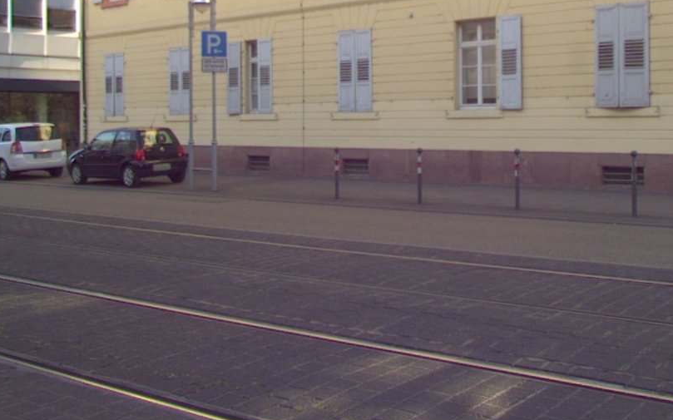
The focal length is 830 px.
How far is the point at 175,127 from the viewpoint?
2565cm

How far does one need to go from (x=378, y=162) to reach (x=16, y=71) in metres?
26.3

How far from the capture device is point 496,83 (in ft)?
59.4

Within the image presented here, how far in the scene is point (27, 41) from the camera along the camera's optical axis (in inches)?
1590

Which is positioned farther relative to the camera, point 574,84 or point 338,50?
point 338,50

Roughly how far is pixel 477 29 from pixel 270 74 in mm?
6534

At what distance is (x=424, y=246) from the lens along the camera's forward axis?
10343mm

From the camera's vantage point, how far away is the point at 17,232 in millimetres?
11586

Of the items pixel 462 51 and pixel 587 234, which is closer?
pixel 587 234

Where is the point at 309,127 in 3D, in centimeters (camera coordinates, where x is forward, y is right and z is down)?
(2193, -72, -213)

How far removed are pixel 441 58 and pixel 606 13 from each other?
4073mm

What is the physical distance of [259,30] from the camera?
75.0ft

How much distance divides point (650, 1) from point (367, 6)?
7.12 meters

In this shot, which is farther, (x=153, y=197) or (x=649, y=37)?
(x=153, y=197)

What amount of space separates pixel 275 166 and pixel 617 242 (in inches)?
536

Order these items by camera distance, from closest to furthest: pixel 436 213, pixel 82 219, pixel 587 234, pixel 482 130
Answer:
pixel 587 234
pixel 82 219
pixel 436 213
pixel 482 130

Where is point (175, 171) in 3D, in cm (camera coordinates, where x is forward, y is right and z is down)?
(2099, -401, -94)

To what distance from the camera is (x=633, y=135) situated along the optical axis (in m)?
16.2

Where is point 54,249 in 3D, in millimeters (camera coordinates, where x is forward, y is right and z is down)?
(9892, -3274, 427)

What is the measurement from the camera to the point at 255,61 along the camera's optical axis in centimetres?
2338

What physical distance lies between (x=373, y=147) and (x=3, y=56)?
26.0m

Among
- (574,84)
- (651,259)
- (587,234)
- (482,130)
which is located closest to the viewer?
(651,259)

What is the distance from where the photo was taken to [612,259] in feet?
29.3
